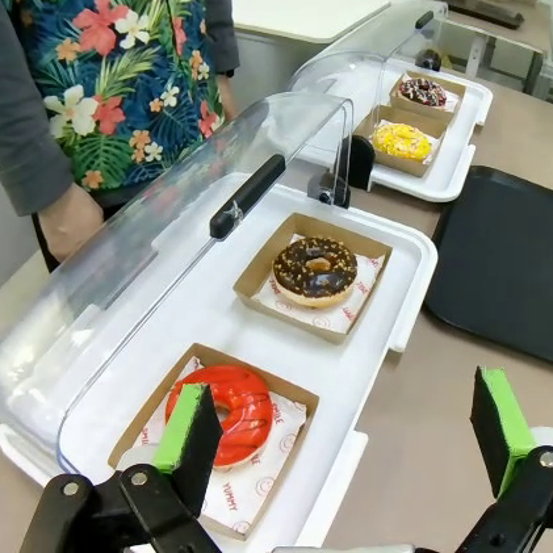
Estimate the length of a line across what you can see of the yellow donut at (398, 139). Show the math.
Real span ~ 9.3 cm
Edges: (374, 134), (431, 148)
Span in the image = sqrt((431 - 374)**2 + (148 - 134)**2) = 59 px
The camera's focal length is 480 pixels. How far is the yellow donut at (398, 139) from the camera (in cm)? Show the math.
Distance = focal length * real span / span in the image = 480 * 9.3 / 59 = 75.7 cm
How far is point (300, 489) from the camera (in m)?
0.36
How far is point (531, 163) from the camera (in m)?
0.79
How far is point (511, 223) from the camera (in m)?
0.65
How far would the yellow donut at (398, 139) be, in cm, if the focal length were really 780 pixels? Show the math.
Distance = focal length * real span / span in the image = 780 * 9.3 / 59 = 122.9 cm
